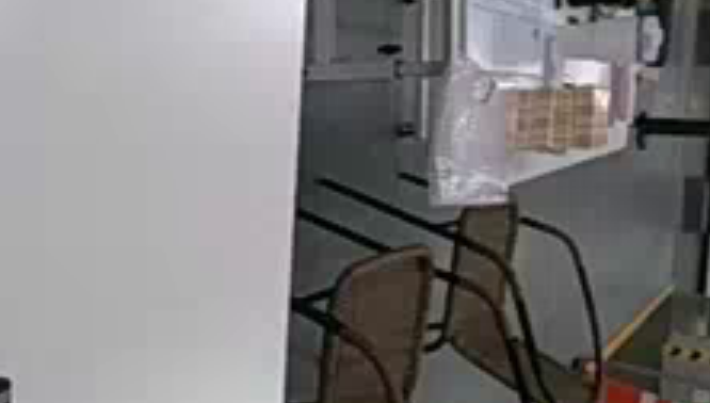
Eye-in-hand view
camera distance difference the spot at (x=634, y=295) vs the spot at (x=190, y=302) - 6.08 metres.
the spot at (x=289, y=132) z distance from camera - 0.56 metres.
the spot at (x=362, y=228) / the spot at (x=190, y=302) distance - 1.79 metres.
estimated depth of the spot at (x=439, y=369) - 3.02 metres.
Euclidean the spot at (x=439, y=369)–the spot at (x=634, y=295) - 4.18 metres.
the spot at (x=567, y=94) observed depth - 1.17 metres.
direct distance the spot at (x=567, y=94)–the spot at (x=289, y=132) - 0.74 metres.
the spot at (x=362, y=228) depth value - 2.28 metres.
